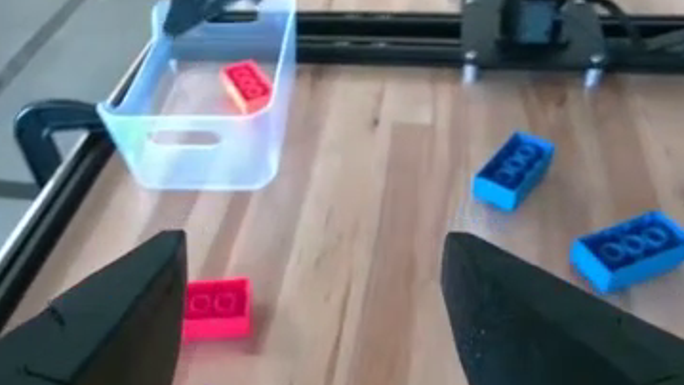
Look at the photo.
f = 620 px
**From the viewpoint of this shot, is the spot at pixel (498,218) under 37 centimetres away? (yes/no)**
no

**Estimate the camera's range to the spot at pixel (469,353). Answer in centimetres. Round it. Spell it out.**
ten centimetres

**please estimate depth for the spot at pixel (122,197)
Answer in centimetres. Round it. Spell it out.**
fifty centimetres

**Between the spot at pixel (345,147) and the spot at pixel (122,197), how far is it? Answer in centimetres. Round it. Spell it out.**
nineteen centimetres

